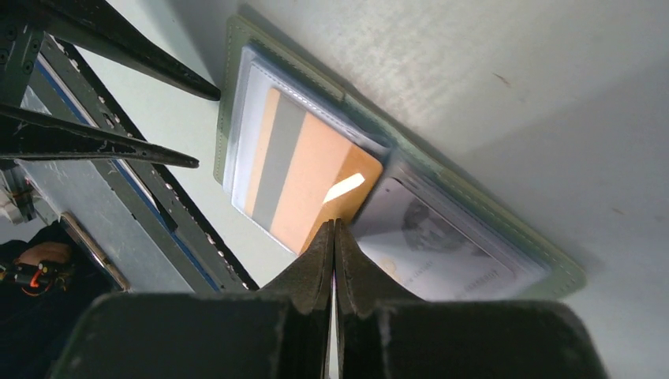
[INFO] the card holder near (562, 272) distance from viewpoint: 111 millimeters.
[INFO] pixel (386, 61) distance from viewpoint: 111 millimeters.
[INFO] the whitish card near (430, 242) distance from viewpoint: 130 millimeters.
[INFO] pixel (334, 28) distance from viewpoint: 116 millimeters.
